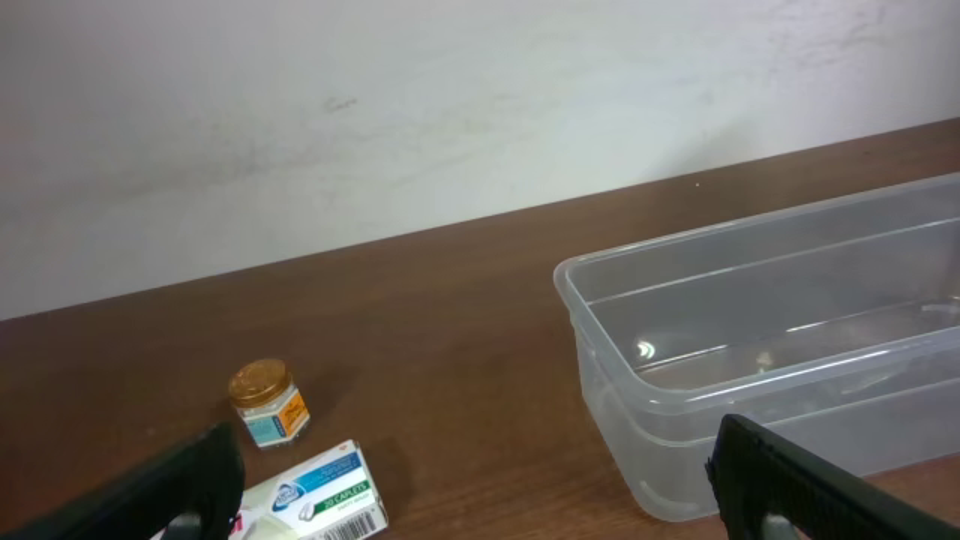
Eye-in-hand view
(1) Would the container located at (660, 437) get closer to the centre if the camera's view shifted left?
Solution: No
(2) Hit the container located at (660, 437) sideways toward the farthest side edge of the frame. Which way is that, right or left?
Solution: Left
